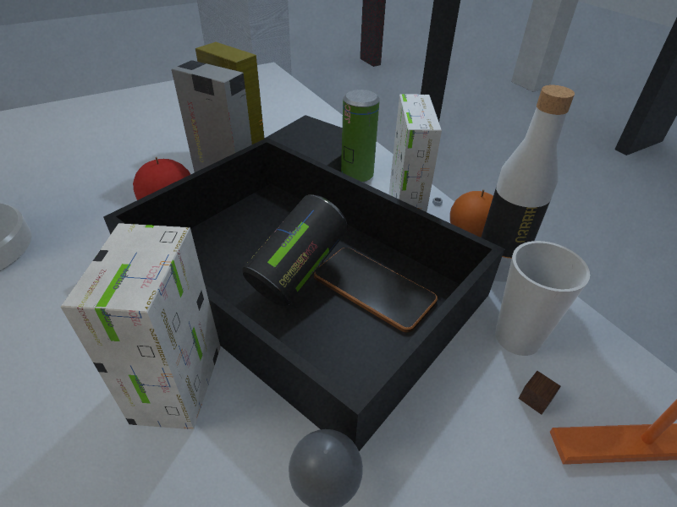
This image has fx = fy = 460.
Q: Which is farther out, the point at x=356, y=107 or the phone at x=377, y=289?
A: the point at x=356, y=107
B: the phone at x=377, y=289
A: A: the point at x=356, y=107
Q: Out of the can at x=295, y=249 and the point at x=350, y=118, which one is the farther away?
A: the point at x=350, y=118
B: the can at x=295, y=249
A: A: the point at x=350, y=118
Q: At what distance from the camera does the box at x=211, y=111 appear?
A: 344 mm
B: 1151 mm
C: 630 mm
D: 188 mm
A: C: 630 mm
Q: If I'm looking through this camera, how far away is the point at x=96, y=322?
A: 323 mm
B: 649 mm
C: 80 mm
D: 161 mm
A: A: 323 mm
Q: Depth of the point at x=350, y=275 from the viewer?
A: 1092 mm
B: 561 mm
A: B: 561 mm
Q: Work out how far the phone at x=377, y=289 is from the point at x=350, y=275.
A: 39 mm
B: 62 mm
A: A: 39 mm
